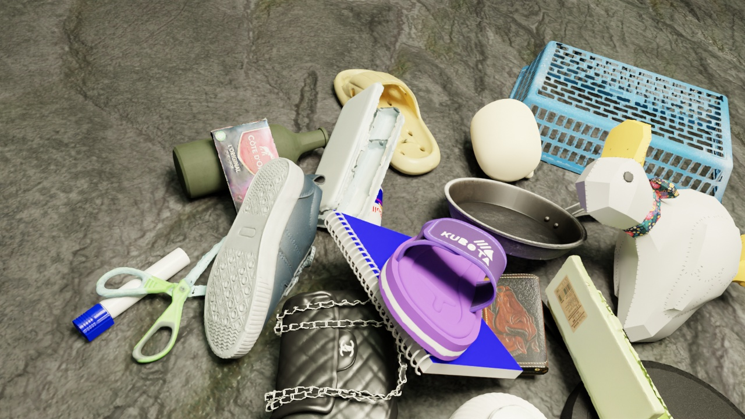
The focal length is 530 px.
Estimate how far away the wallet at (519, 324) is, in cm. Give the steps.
Edges: (512, 274), (522, 374)
Physical size across the view ≈ 11.7 cm
Size in the image = √((522 − 512)² + (374 − 274)²) = 100 px
Depth = focal length × physical size ÷ size in the image = 530 × 11.7 ÷ 100 = 62.0 cm
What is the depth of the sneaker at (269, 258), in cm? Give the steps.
Edges: (302, 170), (213, 353)
Physical size across the view ≈ 22.9 cm
Size in the image = √((302 − 213)² + (353 − 170)²) = 203 px
Depth = focal length × physical size ÷ size in the image = 530 × 22.9 ÷ 203 = 59.8 cm
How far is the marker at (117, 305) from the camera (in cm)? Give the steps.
Edges: (79, 332), (188, 255)
Physical size across the view ≈ 14.8 cm
Size in the image = √((188 − 79)² + (332 − 255)²) = 133 px
Depth = focal length × physical size ÷ size in the image = 530 × 14.8 ÷ 133 = 59.0 cm
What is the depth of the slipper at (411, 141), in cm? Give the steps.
Edges: (348, 69), (431, 170)
Physical size across the view ≈ 20.6 cm
Size in the image = √((431 − 348)² + (170 − 69)²) = 131 px
Depth = focal length × physical size ÷ size in the image = 530 × 20.6 ÷ 131 = 83.3 cm
